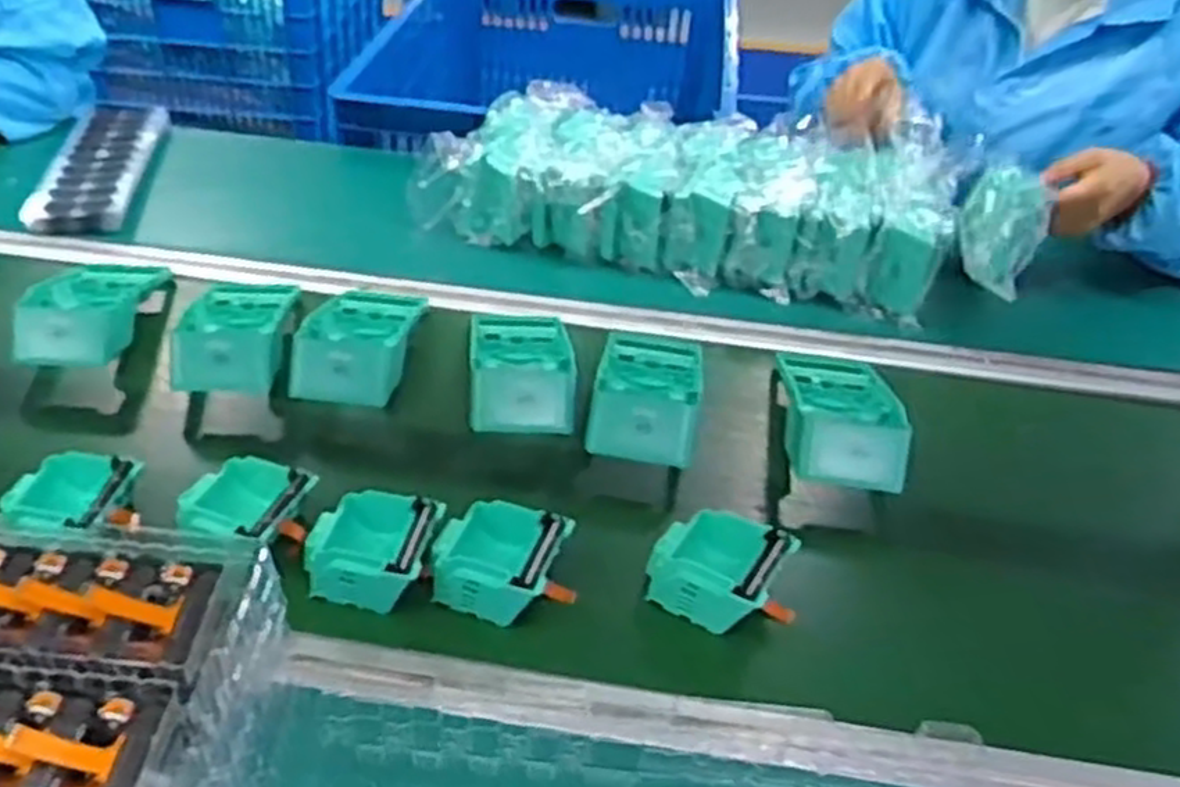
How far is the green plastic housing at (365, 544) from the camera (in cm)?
65.0
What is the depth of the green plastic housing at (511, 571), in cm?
65.0
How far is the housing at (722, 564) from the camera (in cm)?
65.5
